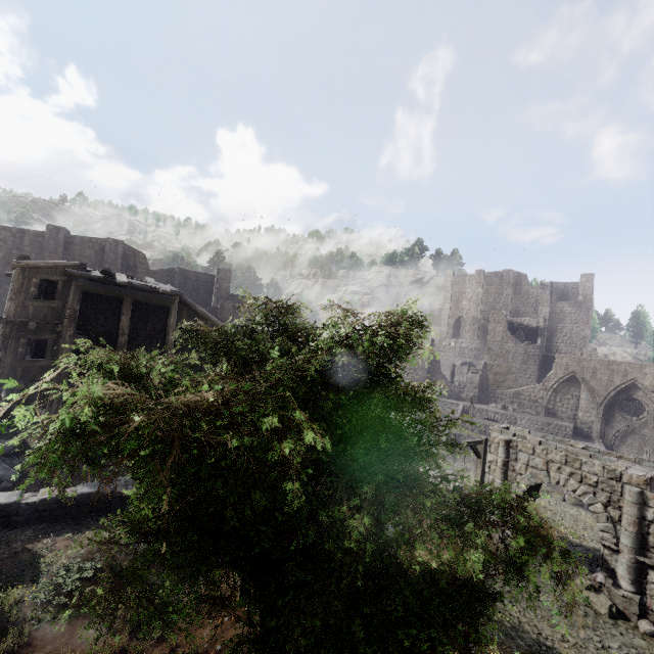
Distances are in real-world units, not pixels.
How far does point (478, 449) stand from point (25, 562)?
16086 millimetres

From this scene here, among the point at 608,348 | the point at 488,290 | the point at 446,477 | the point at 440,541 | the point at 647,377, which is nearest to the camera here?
the point at 440,541

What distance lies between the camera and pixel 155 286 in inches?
697

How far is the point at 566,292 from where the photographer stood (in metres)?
54.9

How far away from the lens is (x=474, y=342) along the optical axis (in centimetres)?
5347

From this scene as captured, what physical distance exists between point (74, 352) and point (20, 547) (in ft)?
33.5

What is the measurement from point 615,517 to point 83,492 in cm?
1968

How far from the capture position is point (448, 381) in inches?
1433

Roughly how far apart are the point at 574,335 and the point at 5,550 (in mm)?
57692

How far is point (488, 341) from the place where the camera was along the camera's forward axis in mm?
43781

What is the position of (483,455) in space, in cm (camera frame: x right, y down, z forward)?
(668, 546, 1393)

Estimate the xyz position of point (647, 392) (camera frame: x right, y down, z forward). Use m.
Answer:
(25.50, 5.25, 26.03)

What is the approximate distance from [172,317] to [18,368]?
6832mm

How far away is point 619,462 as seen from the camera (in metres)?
13.0

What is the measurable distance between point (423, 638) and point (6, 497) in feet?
46.8

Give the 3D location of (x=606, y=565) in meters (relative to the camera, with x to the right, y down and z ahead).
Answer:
(10.38, 8.86, 12.15)

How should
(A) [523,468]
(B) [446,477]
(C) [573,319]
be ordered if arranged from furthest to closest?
(C) [573,319] → (A) [523,468] → (B) [446,477]

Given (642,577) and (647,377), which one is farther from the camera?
(647,377)

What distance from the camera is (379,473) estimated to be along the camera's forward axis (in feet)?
13.5

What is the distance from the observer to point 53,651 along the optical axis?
7.19 metres

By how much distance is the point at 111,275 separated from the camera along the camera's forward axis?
16422mm

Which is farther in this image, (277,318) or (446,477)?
(277,318)

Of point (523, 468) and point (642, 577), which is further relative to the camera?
point (523, 468)
